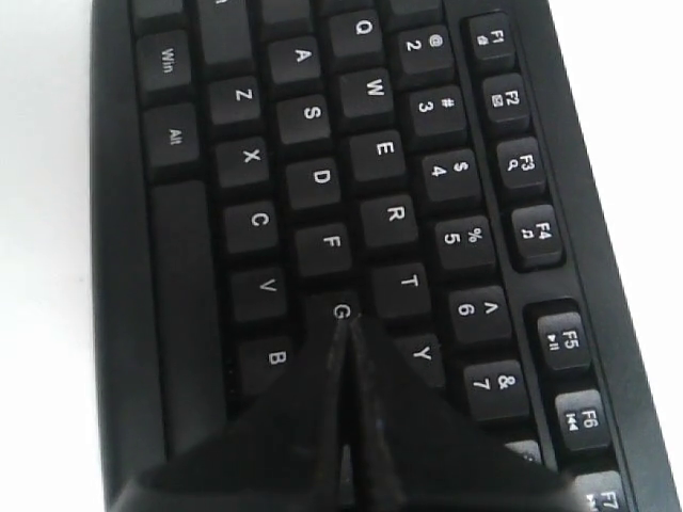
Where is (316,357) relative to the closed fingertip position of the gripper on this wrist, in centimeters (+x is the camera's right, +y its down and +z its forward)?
(-0.6, -1.2, -2.6)

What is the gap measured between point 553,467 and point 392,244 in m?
0.07

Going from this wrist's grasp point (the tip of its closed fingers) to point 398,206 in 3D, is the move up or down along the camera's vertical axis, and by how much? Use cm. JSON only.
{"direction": "up", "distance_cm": 4.1}

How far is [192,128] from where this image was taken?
15.2 cm

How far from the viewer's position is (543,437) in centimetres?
12.9

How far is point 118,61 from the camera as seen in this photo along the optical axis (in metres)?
0.16

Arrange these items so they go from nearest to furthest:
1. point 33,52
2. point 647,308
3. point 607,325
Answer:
1. point 607,325
2. point 647,308
3. point 33,52

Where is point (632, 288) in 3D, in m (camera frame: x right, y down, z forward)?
(0.086, 0.016, 0.157)

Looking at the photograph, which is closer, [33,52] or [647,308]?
[647,308]

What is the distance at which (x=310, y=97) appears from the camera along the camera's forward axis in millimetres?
151

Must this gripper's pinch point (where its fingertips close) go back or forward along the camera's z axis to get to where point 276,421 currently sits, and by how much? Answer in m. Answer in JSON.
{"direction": "back", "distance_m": 0.048}

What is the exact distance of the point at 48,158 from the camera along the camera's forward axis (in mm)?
172

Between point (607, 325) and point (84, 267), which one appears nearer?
point (607, 325)

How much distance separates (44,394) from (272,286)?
0.08m

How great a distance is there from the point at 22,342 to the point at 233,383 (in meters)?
0.07

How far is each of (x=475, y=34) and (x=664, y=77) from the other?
68 millimetres

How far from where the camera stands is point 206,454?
6.2 centimetres

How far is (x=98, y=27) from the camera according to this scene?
0.17 m

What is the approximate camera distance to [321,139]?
0.15 meters

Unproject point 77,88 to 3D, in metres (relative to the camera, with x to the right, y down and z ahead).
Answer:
(-0.087, -0.049, 0.176)

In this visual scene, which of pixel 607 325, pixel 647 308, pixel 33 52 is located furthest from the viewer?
pixel 33 52

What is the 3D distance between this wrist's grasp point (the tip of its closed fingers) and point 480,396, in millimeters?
35

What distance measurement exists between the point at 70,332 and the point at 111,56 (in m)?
0.09

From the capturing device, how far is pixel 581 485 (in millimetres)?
125

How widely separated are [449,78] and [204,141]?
7.3cm

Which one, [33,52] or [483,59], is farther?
[33,52]

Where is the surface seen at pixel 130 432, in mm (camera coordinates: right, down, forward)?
(-56, 53, 142)
